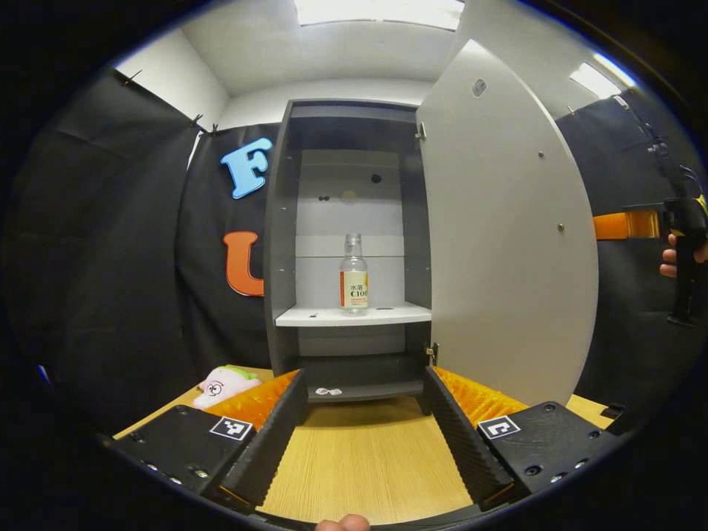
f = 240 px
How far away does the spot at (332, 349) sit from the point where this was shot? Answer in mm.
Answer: 685
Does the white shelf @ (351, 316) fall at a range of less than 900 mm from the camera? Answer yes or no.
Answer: Yes
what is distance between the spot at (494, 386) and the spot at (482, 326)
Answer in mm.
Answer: 106
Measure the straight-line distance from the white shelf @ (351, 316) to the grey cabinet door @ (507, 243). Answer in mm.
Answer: 347
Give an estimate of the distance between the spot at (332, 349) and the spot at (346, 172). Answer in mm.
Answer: 651
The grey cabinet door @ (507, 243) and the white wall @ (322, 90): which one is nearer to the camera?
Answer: grey cabinet door
